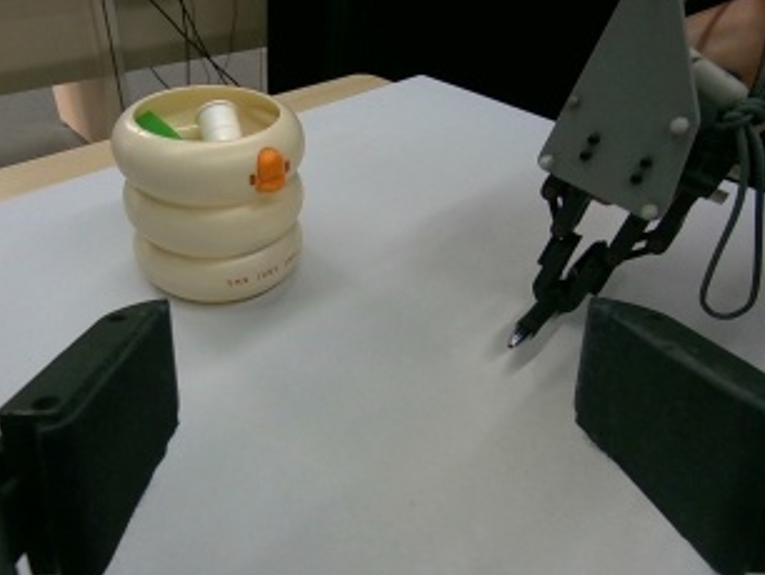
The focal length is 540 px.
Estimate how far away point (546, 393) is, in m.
0.281
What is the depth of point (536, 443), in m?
0.256
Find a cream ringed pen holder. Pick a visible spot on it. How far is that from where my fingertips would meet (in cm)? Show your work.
Where the fingertips would meet: pixel (381, 326), depth ≈ 11.4 cm
Cream ringed pen holder: pixel (178, 148), depth ≈ 25.9 cm
Forward = object depth - fingertip depth = 25.9 - 11.4 = 14.5 cm
Right of the fingertips ≈ -8.4 cm
Down from the fingertips ≈ -7.5 cm
Straight-line distance = √(forward² + right² + down²) = √(14.5² + (-8.4)² + (-7.5)²) = 18.4 cm
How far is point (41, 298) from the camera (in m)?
0.315
